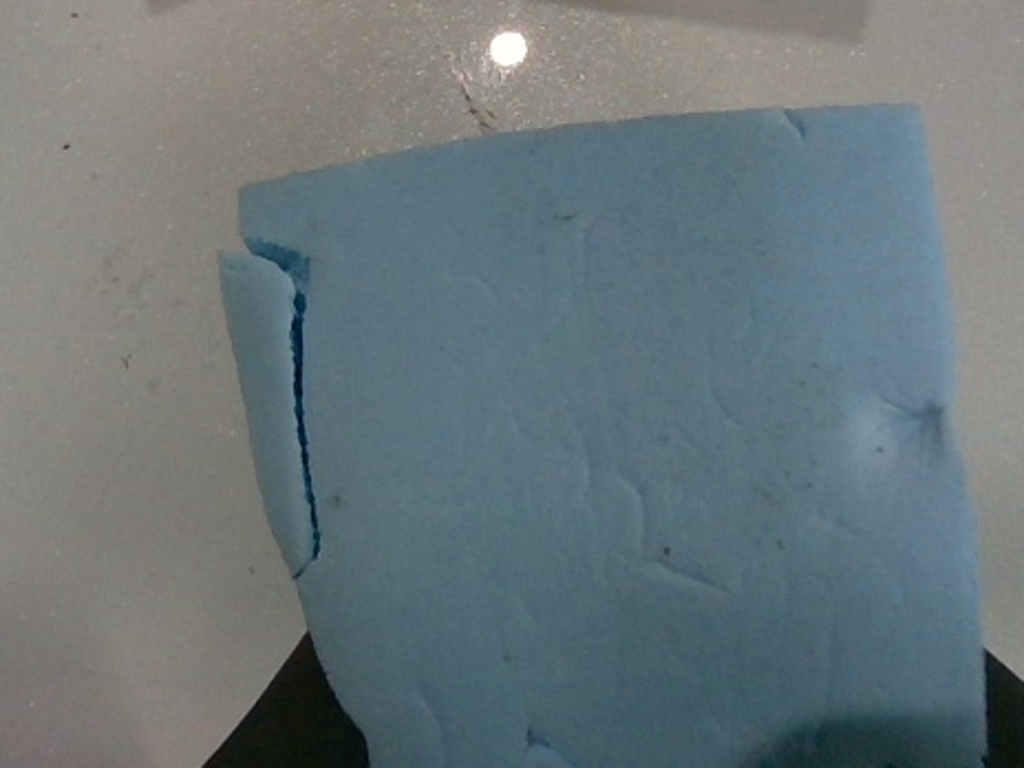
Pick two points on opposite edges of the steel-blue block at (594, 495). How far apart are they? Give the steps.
Real size ≈ 5.3 cm
Edge pixels: (272, 528), (961, 459)
Size in pixels = √((961 − 272)² + (528 − 459)²) = 692 px
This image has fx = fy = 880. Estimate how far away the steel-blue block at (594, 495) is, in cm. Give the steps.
Depth = focal length × real size / size in pixels = 880 × 5.3 / 692 = 6.7 cm
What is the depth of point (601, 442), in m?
0.07
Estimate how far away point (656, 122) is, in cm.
7.0
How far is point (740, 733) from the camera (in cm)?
6.4
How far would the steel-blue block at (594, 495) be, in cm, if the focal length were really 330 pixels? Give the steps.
Depth = focal length × real size / size in pixels = 330 × 5.3 / 692 = 2.5 cm
